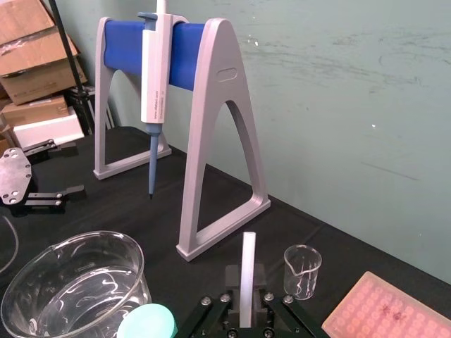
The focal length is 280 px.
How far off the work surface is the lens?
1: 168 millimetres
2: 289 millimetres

2

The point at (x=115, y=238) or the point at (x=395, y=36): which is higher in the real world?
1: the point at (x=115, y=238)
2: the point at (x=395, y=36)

2

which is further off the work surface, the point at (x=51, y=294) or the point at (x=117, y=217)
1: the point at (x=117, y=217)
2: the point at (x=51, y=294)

2

